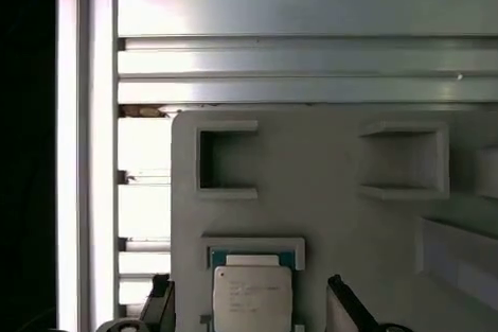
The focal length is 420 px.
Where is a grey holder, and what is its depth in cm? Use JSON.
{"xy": [406, 153], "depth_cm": 24.0}
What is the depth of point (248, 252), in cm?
23.1
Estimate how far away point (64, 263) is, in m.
0.248
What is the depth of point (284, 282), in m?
0.227
